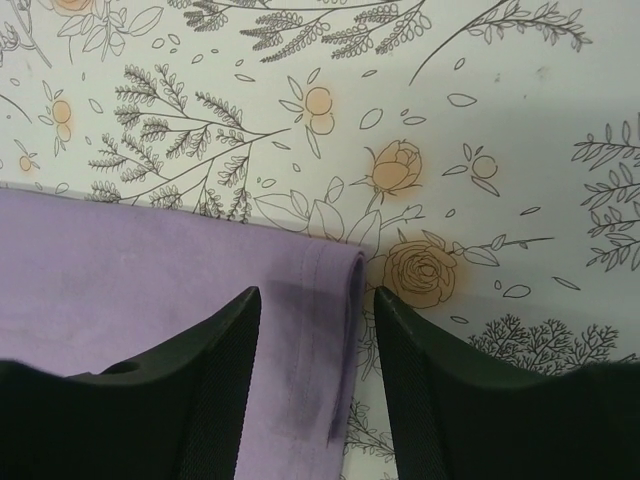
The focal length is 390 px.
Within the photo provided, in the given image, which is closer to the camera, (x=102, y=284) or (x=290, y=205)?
(x=290, y=205)

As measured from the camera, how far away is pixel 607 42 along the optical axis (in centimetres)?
11.2

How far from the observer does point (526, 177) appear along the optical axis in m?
0.126

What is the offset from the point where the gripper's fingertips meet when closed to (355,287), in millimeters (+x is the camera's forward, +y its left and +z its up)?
(2, -15, 3)

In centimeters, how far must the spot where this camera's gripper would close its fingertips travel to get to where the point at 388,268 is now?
2.9

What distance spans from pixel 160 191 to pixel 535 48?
0.157 metres

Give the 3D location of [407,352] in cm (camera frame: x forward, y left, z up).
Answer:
(9.2, -2.0, -2.5)

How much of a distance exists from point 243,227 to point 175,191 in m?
0.040

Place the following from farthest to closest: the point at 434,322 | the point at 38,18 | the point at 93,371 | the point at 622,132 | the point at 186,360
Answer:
the point at 93,371, the point at 38,18, the point at 434,322, the point at 622,132, the point at 186,360

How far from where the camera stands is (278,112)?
15.3 centimetres

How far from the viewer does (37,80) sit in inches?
7.74

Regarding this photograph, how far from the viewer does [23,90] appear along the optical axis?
202mm

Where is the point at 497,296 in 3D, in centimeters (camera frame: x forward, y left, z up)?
(13.7, -6.2, -1.8)

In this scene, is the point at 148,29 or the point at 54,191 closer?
the point at 148,29

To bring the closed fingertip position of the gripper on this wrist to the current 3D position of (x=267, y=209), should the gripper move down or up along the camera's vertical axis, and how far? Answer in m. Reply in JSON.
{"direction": "up", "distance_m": 0.034}

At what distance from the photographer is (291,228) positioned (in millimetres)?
161

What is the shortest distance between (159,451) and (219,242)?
11.6cm

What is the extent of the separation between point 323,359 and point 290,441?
0.050 m

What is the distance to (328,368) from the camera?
160 mm

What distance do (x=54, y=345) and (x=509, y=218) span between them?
9.83 inches

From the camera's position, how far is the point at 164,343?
0.300 feet

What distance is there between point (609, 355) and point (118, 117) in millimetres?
219

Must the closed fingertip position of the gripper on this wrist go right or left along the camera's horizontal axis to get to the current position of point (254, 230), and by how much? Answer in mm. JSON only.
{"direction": "left", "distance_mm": 26}

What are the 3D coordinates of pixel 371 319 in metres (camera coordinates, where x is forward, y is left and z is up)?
(0.156, -0.020, -0.030)

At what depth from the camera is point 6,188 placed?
21.7 centimetres

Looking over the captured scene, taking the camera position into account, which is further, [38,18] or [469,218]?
[38,18]

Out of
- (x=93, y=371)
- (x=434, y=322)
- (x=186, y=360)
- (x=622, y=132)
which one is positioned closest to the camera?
(x=186, y=360)
